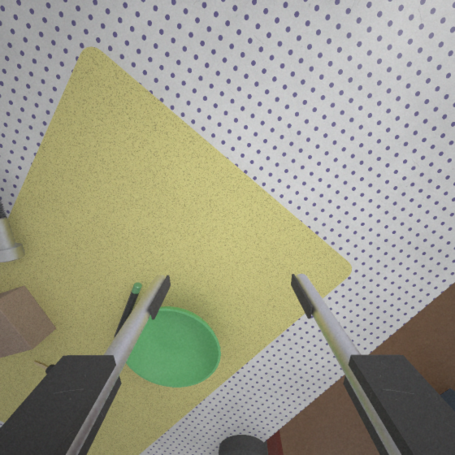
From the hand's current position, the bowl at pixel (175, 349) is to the left.
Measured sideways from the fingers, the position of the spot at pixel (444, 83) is 0.20 m right.
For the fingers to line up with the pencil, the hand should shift 0.13 m left.
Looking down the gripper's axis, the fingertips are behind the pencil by 0.09 m.
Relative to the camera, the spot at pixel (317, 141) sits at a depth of 0.19 m.
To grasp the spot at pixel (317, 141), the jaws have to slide right.
